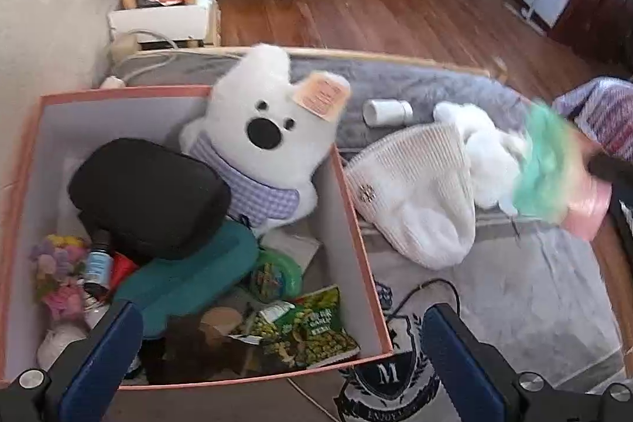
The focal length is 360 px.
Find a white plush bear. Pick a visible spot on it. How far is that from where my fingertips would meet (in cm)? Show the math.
Where the fingertips would meet: at (275, 295), depth ≈ 13.1 cm
White plush bear: at (261, 139), depth ≈ 35.5 cm
Forward = object depth − fingertip depth = 35.5 − 13.1 = 22.4 cm
Right of the fingertips ≈ -1.4 cm
Down from the fingertips ≈ -9.5 cm
Distance = √(forward² + right² + down²) = √(22.4² + (-1.4)² + (-9.5)²) = 24.4 cm
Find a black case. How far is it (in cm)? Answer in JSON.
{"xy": [150, 197], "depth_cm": 33.6}
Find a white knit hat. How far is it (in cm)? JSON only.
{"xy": [418, 191], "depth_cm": 48.1}
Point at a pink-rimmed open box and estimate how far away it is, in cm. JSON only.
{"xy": [346, 211], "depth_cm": 35.2}
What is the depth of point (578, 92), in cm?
111.8
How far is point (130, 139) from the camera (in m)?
0.402
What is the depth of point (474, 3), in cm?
189.7
